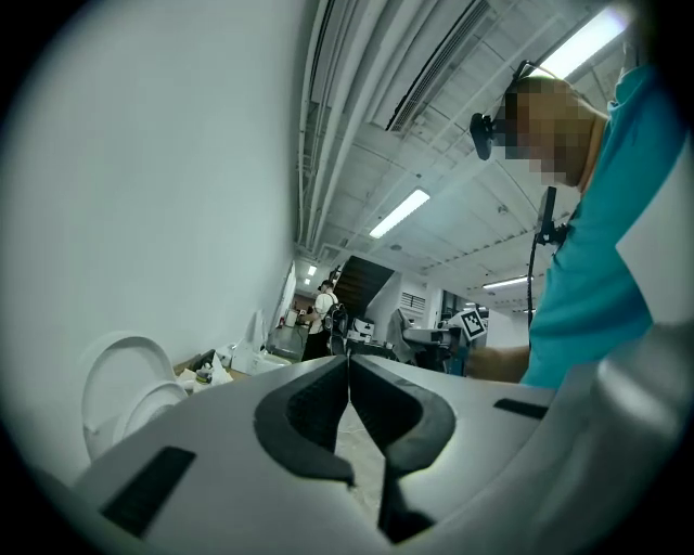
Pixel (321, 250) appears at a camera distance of 3.523 m.
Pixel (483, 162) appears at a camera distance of 1.010 m.
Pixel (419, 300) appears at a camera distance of 3.852 m.
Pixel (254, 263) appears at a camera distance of 1.527 m.
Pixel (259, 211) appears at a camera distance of 1.253 m.
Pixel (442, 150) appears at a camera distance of 1.222 m.
